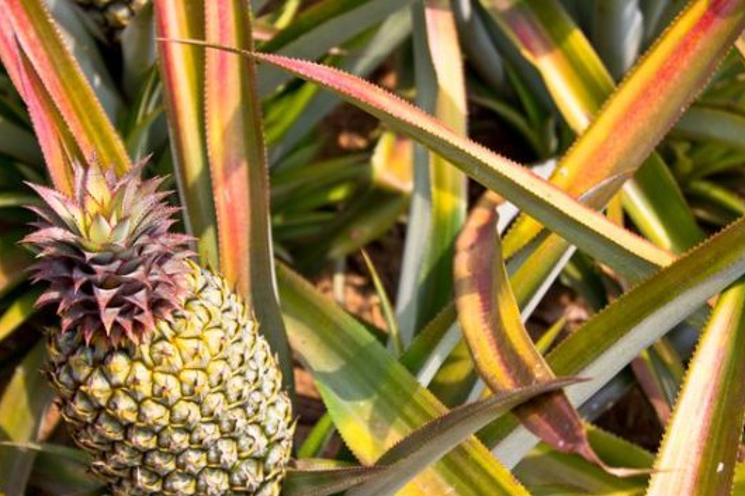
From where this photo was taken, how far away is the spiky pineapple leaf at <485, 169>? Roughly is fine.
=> approximately 35 inches
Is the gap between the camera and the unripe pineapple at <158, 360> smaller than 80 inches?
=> yes
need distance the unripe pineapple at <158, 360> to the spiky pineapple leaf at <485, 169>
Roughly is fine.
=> approximately 9 inches
